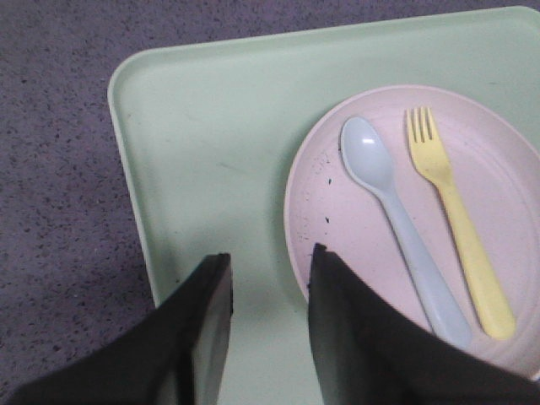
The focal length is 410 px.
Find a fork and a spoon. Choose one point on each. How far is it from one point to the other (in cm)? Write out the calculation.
Fork: at (430, 158), depth: about 29.5 cm
Spoon: at (364, 153), depth: about 28.1 cm
Offset in the image plane: about 5.0 cm
Depth offset = 29.5 - 28.1 = 1.4 cm
Straight-line distance = sqrt(offset in the image plane^2 + depth offset^2) = sqrt(5.0^2 + 1.4^2) = 5.2 cm
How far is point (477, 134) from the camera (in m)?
0.301
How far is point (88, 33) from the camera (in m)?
0.285
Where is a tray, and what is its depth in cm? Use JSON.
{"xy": [213, 118], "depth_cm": 28.0}
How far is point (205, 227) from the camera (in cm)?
25.4
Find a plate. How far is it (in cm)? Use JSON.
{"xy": [331, 211], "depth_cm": 27.1}
